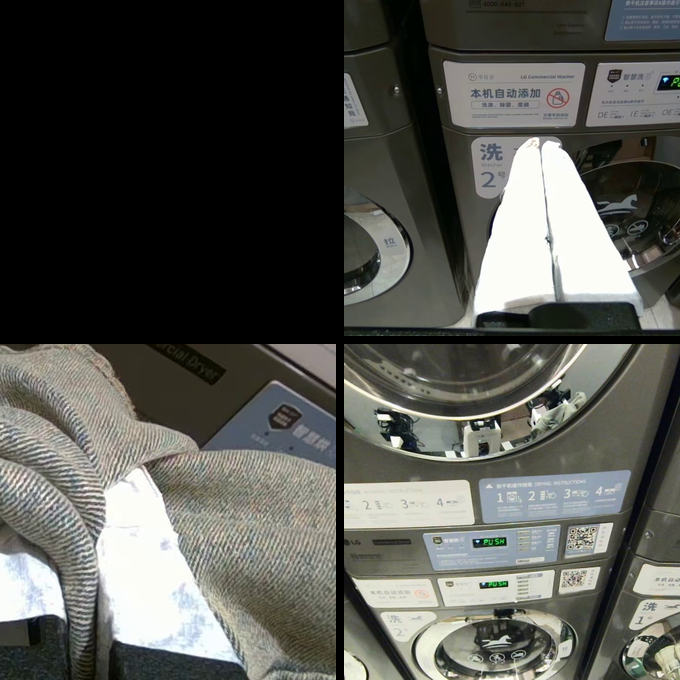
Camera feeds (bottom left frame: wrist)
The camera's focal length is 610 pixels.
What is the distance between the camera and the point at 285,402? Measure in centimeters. Looks like 44.0 centimetres.
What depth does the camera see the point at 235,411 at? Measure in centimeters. Depth: 44.3 centimetres.
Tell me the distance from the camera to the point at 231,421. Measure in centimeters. It's 44.8 centimetres away.
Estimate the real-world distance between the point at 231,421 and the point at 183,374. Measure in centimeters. About 5.2 centimetres apart.
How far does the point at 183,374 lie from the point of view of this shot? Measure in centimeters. 41.8 centimetres, roughly.
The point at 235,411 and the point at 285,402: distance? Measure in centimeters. Best guess: 3.2 centimetres.
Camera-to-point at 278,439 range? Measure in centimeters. About 46.1 centimetres from the camera.
